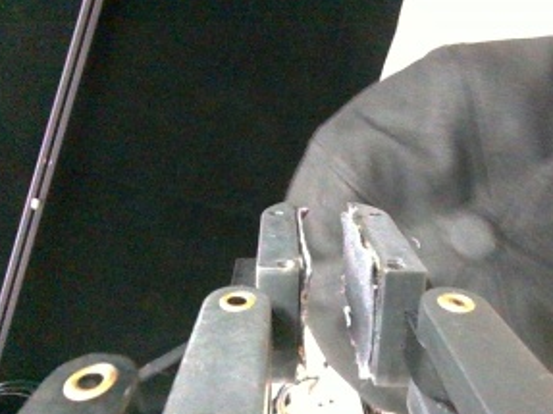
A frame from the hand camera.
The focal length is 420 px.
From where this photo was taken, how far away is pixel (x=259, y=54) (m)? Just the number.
1.097
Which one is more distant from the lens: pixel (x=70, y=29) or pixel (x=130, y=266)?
pixel (x=130, y=266)
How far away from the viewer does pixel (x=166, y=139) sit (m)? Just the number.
1.071
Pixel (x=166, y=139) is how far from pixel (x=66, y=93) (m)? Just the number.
0.245
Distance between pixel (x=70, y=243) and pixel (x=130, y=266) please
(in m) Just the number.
0.160
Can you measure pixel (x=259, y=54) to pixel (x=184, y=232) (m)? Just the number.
0.515
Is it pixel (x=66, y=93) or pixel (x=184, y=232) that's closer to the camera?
pixel (x=66, y=93)
